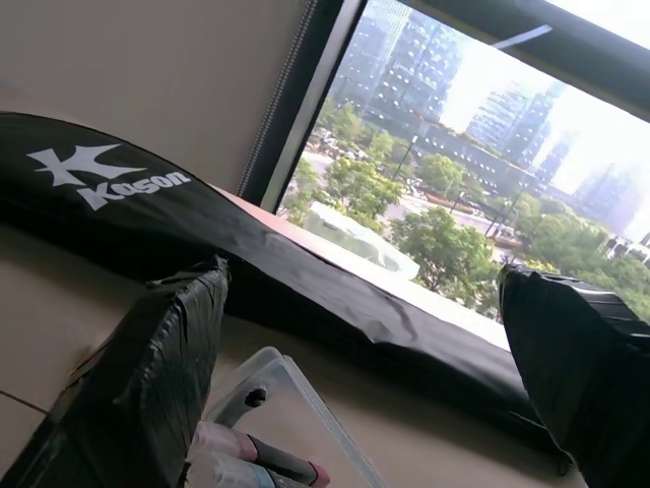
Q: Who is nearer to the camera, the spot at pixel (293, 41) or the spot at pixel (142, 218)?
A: the spot at pixel (142, 218)
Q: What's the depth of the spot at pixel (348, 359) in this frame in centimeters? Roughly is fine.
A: approximately 30 centimeters
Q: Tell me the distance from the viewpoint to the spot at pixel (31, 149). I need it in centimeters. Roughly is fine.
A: approximately 33 centimeters
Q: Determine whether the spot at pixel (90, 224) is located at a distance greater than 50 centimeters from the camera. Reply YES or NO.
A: NO
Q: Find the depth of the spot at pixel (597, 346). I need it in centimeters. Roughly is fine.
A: approximately 7 centimeters
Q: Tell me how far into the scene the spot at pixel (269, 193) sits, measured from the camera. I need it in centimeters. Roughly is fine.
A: approximately 80 centimeters
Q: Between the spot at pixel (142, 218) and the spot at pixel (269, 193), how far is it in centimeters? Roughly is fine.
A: approximately 51 centimeters
